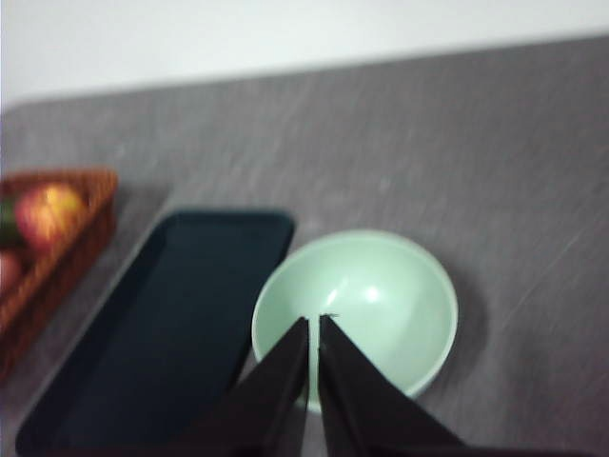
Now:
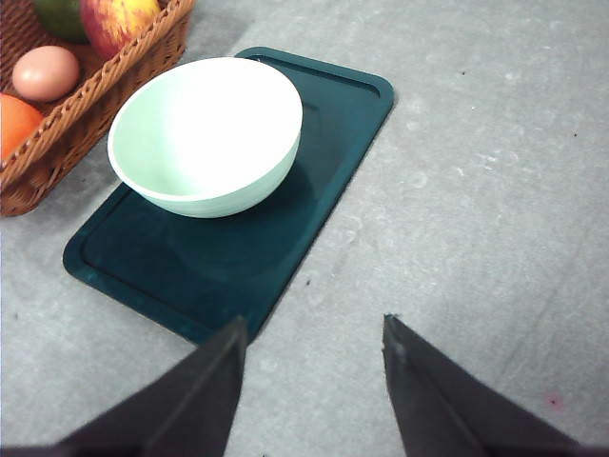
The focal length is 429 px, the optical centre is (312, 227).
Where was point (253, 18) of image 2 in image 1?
[172, 186]
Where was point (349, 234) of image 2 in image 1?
hidden
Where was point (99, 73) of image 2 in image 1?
[33, 273]
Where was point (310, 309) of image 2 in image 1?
hidden
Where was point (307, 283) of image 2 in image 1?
hidden
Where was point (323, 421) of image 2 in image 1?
out of view
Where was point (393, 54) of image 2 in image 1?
[289, 189]
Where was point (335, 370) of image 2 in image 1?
out of view
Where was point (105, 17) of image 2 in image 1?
[36, 223]
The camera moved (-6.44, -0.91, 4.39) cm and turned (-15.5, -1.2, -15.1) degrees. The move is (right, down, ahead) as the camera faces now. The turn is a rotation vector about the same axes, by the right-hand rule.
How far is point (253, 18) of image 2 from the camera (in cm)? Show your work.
Match in image 1: (172, 186)
Lens distortion: small
Corrected for the turn = (172, 186) rotated by (15.5, 1.2, 15.1) degrees = (204, 27)
Parallax in x = 204 - 253 = -49 px
Pixels from centre = 204 - 312 = -108 px
Depth = (focal length · move right - pixels from centre · move ahead) / parallax = (429 · (-6.44) - (-108) · 4.39) / (-49) = (-2762.76 - (-474.12)) / (-49) = -2288.64 / (-49) = 46.7 cm
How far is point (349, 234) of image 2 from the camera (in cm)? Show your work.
Match in image 1: hidden, so can't triangulate
Depth by eye ≈ 31.0 cm
